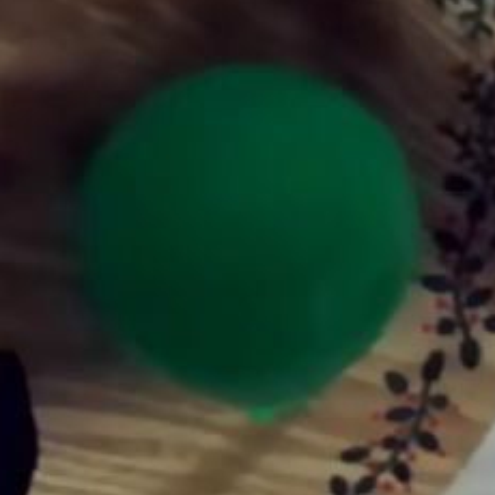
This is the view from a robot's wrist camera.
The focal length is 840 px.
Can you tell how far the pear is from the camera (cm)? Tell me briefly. Close to 13.6 cm.
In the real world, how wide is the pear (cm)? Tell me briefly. Something like 6.0 cm.
